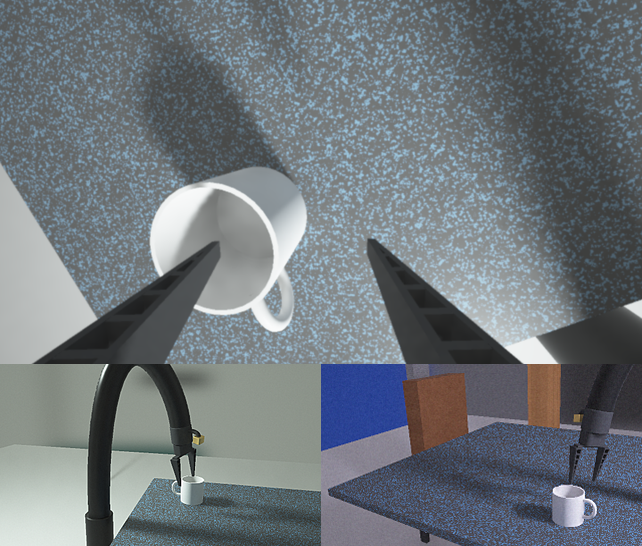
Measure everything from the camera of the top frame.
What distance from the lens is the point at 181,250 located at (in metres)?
0.218

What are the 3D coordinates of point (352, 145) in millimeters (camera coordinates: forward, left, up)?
(248, -25, 31)

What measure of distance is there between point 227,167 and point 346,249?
5.12 inches

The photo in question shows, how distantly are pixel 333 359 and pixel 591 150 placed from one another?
27.4 centimetres

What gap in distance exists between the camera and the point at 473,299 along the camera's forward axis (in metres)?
0.254

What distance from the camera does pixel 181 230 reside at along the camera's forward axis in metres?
0.221

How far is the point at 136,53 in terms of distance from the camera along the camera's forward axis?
0.862ft

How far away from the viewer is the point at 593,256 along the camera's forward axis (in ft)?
0.771

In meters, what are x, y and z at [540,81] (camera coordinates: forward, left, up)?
(0.221, -0.161, 0.074)

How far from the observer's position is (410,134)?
240mm

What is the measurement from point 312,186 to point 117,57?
214 millimetres

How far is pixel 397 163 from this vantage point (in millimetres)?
245

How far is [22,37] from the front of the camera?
0.277 meters

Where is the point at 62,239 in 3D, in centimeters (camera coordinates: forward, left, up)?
(30.8, 27.4, -6.0)

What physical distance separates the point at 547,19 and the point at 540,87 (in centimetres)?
4.6

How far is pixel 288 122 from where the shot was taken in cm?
25.3
